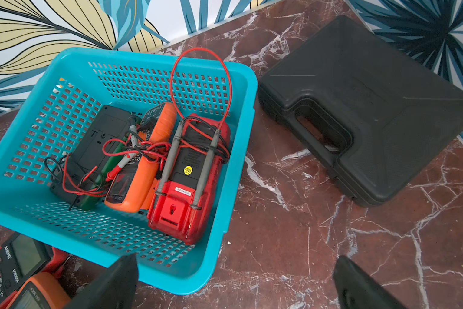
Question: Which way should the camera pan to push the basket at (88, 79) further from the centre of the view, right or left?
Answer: right

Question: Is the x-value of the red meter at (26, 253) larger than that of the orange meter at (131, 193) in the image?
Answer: no

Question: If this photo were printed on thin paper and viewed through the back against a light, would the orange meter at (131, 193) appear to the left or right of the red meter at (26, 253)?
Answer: left

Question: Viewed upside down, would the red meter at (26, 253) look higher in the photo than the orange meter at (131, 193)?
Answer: yes

